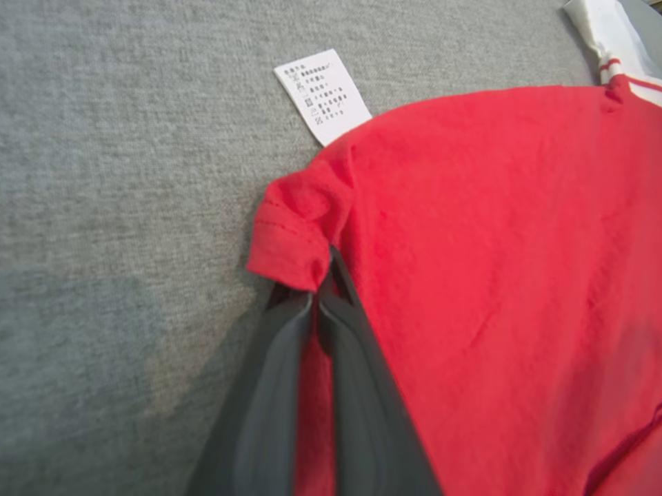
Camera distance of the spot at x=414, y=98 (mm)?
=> The spot at x=414, y=98 sits about 129 mm away.
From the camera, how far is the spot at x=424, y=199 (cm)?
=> Maybe 11.7 cm.
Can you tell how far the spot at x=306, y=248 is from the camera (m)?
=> Close to 0.086 m.
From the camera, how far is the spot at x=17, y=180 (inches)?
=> 2.6 in.
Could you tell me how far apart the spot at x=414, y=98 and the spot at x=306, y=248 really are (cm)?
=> Close to 8.0 cm.
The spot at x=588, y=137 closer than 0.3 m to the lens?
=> yes
